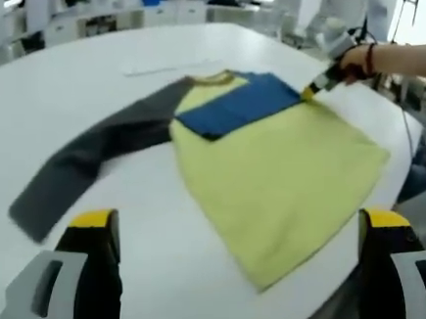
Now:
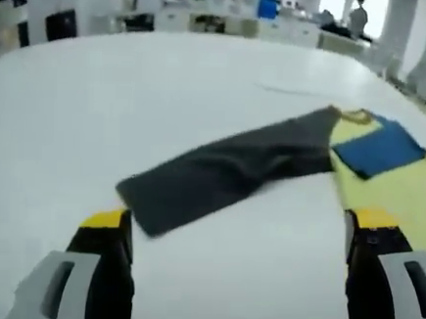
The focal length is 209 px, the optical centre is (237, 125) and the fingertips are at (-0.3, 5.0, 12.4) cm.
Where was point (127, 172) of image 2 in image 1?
[17, 191]
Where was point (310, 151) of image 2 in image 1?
[152, 125]
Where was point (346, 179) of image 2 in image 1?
[185, 144]
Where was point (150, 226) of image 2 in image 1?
[36, 233]
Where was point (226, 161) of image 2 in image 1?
[71, 156]
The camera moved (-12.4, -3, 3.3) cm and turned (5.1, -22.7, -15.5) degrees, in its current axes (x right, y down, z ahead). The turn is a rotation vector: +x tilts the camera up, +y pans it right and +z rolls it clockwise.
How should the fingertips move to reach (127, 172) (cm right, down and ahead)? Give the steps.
Match in image 1: (17, 191)
Lens distortion: too large to triangulate
Depth by eye ≈ 25.7 cm
Right of the camera ≈ -15.3 cm
Down from the camera ≈ 6.5 cm
Offset = (right, down, depth) - fingertips = (-15.3, 6.5, 25.7) - (-0.3, 5.0, 12.4) = (-15.0, 1.5, 13.3) cm
Would closing now pinch that exact spot? no
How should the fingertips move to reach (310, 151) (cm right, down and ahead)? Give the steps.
Match in image 1: (152, 125)
Lens distortion: too large to triangulate
Depth by eye ≈ 34.2 cm
Right of the camera ≈ 12.7 cm
Down from the camera ≈ 4.4 cm
Offset = (right, down, depth) - fingertips = (12.7, 4.4, 34.2) - (-0.3, 5.0, 12.4) = (13.0, -0.6, 21.8) cm
Would closing now pinch that exact spot? no
